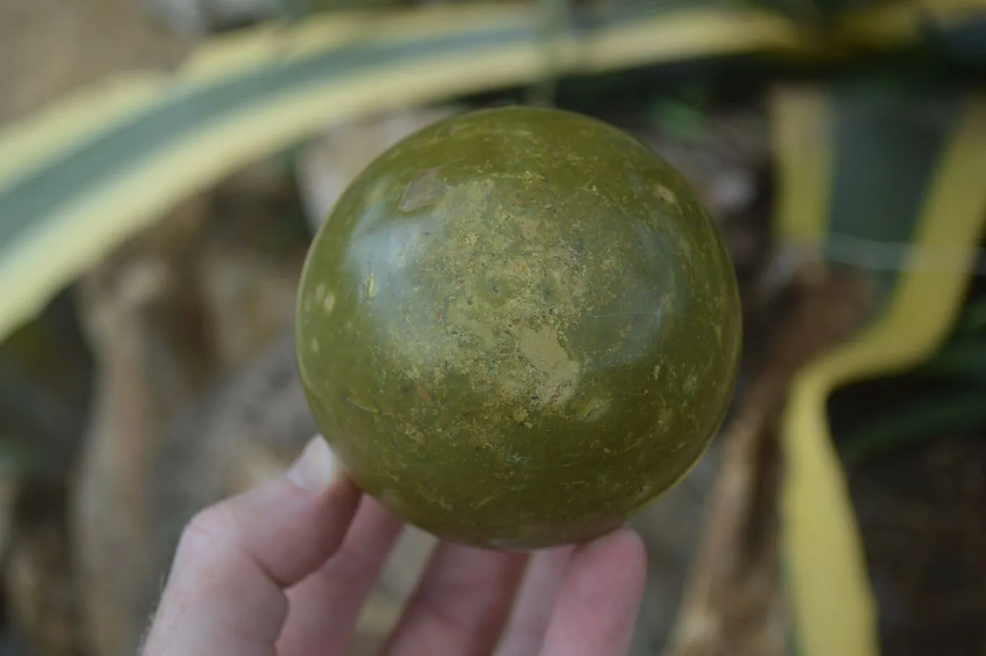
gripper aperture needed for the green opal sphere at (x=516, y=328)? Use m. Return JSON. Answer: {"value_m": 0.089}
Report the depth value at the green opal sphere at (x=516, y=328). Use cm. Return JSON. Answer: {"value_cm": 26.8}
